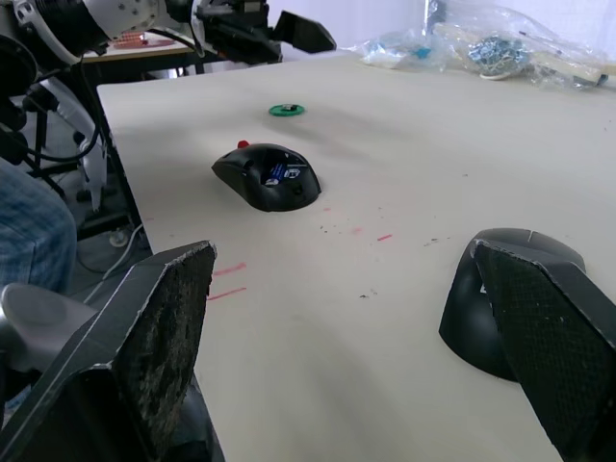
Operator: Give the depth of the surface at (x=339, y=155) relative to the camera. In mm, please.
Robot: The camera is 381mm from the surface at (x=339, y=155).
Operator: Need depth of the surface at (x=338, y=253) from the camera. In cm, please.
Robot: The surface at (x=338, y=253) sits about 23.9cm away.
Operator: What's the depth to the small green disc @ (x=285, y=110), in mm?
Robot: About 519mm.
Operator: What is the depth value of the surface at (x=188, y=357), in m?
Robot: About 0.081m from the camera.
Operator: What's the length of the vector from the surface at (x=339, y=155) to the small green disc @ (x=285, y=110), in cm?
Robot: ~17.6cm
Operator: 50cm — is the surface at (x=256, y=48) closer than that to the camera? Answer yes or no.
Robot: Yes.
